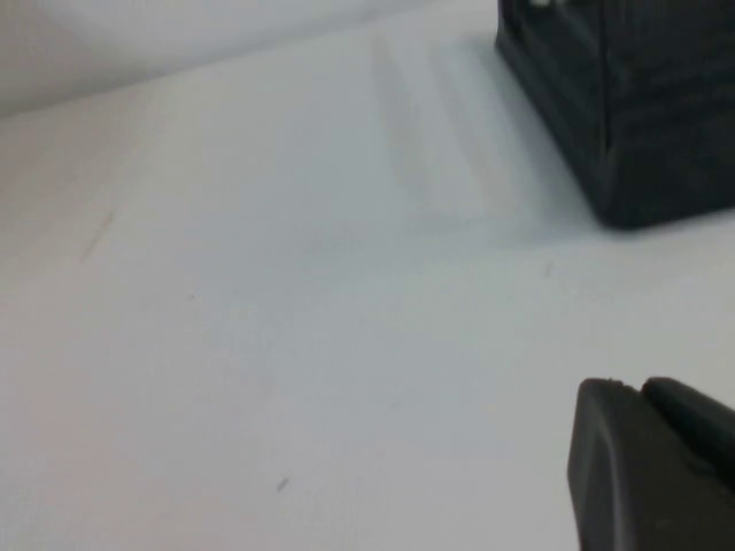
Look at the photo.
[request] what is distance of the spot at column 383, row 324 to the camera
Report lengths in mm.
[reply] Close to 376 millimeters.
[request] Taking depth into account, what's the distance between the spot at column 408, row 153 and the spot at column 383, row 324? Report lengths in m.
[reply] Looks like 0.181 meters.
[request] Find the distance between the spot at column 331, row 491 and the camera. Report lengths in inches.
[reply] Its depth is about 11.8 inches.
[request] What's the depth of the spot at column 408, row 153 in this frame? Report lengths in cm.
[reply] I'd estimate 51.2 centimeters.
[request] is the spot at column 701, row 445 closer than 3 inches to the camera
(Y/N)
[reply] N
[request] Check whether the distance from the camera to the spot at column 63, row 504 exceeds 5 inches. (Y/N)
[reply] Y
